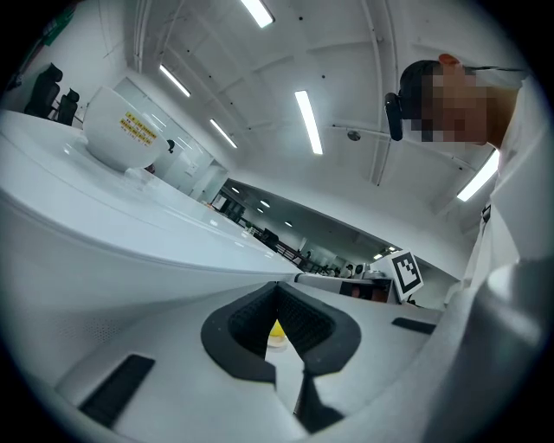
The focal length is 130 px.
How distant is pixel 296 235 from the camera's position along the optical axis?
494.0 centimetres

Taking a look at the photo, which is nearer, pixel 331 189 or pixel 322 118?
pixel 322 118

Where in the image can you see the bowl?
[121,129]

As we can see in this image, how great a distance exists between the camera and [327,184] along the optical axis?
3352mm

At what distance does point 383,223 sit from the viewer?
8.274 ft

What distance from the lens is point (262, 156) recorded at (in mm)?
4757

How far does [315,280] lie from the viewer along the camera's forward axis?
6.90 inches

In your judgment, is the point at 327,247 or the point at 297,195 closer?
the point at 297,195

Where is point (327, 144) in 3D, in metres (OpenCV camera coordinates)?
(1.275, -1.872, 2.858)

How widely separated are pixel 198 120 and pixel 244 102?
1892 millimetres

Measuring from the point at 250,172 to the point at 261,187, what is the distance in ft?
3.186

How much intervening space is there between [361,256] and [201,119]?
24.810ft

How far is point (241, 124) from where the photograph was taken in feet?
13.101

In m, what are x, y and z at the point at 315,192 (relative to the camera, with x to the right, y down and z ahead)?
(1.077, -0.739, 3.456)

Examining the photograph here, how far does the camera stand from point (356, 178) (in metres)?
3.014

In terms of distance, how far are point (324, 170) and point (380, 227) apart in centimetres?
213.2

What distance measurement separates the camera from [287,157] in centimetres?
418.6

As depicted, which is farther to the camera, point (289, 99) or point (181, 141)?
point (181, 141)
